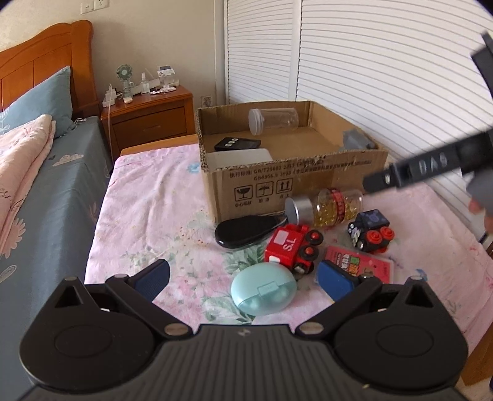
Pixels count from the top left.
[request] Tell me how far it is between the red toy train @ (293,245) and the pink card @ (359,262). (in meters) Tell me briefly.
[reply] I'd say 0.078 meters.
[request] Can you estimate how far the wooden nightstand @ (148,119) is from the pill bottle @ (327,208)? (in meters) Tell me briefly.
[reply] Straight line: 1.038 meters.
[request] Between the white container @ (239,157) and the red toy train @ (293,245), which is nearer the lens? Tell me briefly.
[reply] The red toy train sits closer.
[request] Depth estimate for the pill bottle @ (327,208), please. (in meters) Tell me briefly.
[reply] It's roughly 0.244 meters from the lens.
[request] What's the physical length of the black case @ (250,230)? (in meters) Tell me briefly.
[reply] 0.086 meters or so.
[request] Checking: how far is the dark toy car @ (371,227) from my camera right now? (in meters) Tell me briefly.
[reply] The camera is 0.230 meters from the dark toy car @ (371,227).
[request] Which is closest to the camera between the pink card @ (359,262) and the teal case @ (263,292)? Tell me briefly.
[reply] The teal case, it seems.
